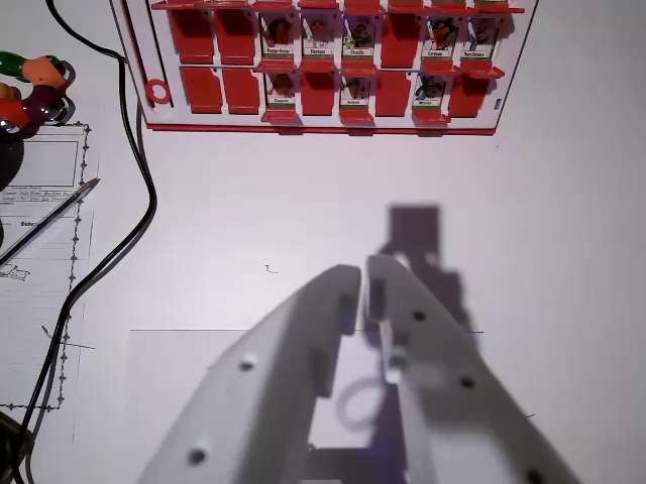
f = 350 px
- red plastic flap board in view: yes
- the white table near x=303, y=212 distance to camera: 31.5 centimetres
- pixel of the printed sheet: x=38, y=303
